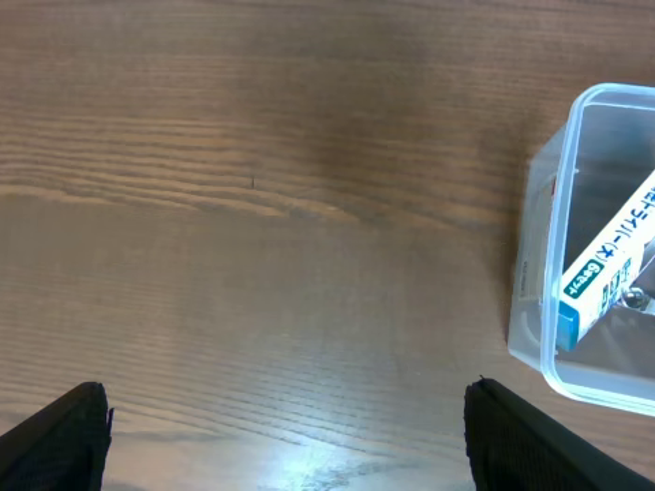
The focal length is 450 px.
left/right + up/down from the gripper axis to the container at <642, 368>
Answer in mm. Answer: Right: 253 millimeters / down: 155 millimeters.
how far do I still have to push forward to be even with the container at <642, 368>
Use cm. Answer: 18.4 centimeters.
